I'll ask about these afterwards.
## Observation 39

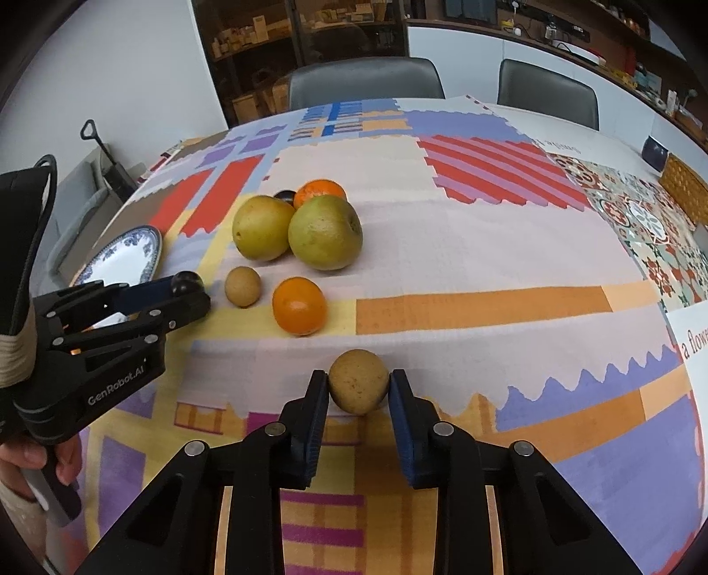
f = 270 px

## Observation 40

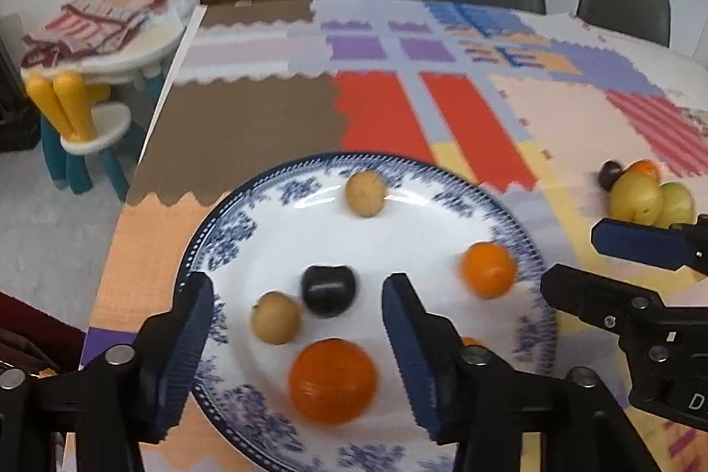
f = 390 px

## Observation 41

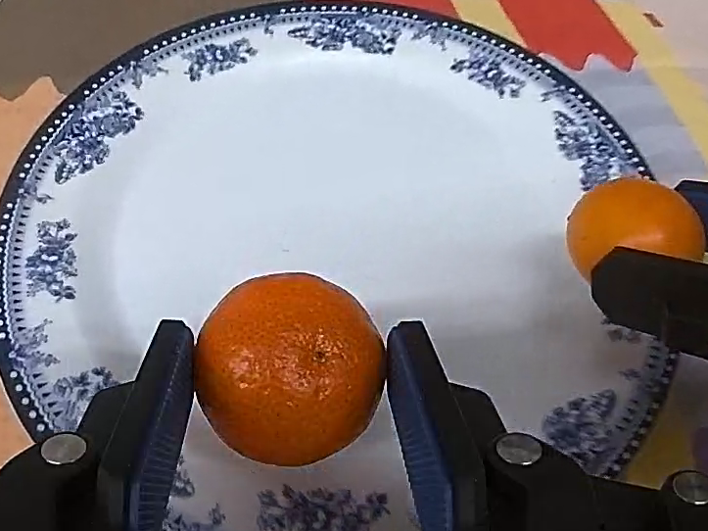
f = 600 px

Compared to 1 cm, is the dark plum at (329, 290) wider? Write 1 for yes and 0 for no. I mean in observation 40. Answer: 1
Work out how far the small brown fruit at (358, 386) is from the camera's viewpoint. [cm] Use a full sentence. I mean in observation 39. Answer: The estimated depth of the small brown fruit at (358, 386) from the camera is 10.5 cm.
